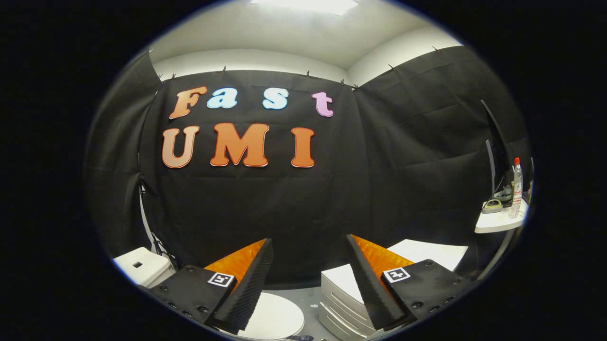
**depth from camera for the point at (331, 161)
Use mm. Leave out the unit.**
1210

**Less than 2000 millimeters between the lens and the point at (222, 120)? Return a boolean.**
true

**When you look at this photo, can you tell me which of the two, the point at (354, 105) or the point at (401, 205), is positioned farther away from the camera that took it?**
point at (354, 105)

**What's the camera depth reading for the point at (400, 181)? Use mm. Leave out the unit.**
1060

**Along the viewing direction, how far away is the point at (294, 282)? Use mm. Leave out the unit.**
1059

